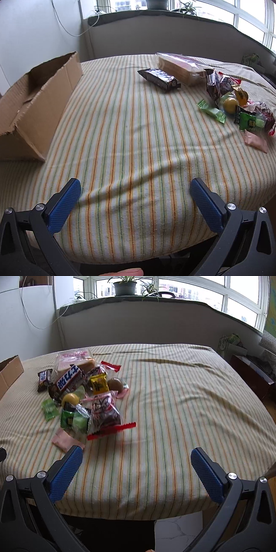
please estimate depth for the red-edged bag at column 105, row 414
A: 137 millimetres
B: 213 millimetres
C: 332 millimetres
A
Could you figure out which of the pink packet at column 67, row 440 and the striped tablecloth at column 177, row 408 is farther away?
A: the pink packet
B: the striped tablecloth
B
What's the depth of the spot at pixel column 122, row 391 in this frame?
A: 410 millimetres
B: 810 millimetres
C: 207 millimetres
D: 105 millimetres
C
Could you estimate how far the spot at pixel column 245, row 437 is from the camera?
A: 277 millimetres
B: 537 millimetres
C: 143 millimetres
C
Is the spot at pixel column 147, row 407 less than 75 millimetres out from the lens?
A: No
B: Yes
A
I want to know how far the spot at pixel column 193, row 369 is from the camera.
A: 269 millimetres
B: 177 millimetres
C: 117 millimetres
A
